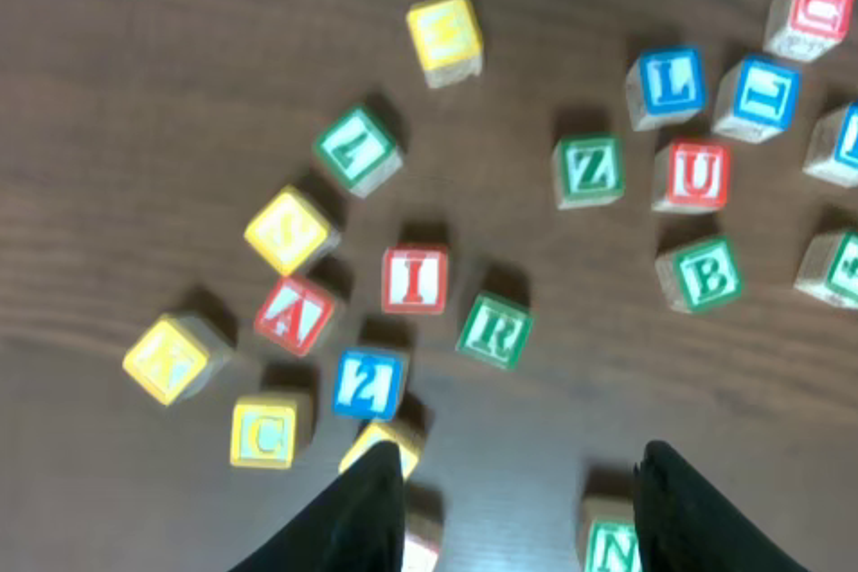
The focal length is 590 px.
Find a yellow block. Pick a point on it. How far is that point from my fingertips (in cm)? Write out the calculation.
Where the fingertips would meet: pixel (509, 475), depth: about 9.5 cm
Yellow block: pixel (441, 18), depth: about 28.5 cm
Forward = object depth - fingertip depth = 28.5 - 9.5 = 19.0 cm
Right of the fingertips: about -3.5 cm
Down from the fingertips: about -15.6 cm
Straight-line distance = sqrt(forward^2 + right^2 + down^2) = sqrt(19.0^2 + (-3.5)^2 + (-15.6)^2) = 24.8 cm
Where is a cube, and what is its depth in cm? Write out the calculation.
Location: (808, 18)
Edges: (771, 10), (847, 25)
Apparent size = sqrt((847 - 771)^2 + (25 - 10)^2) = 77 px
Physical size: about 3.8 cm
Depth = focal length * physical size / apparent size = 590 * 3.8 / 77 = 29.1 cm
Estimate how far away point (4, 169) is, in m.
0.304
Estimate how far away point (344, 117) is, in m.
0.283
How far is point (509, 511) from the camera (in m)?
0.314
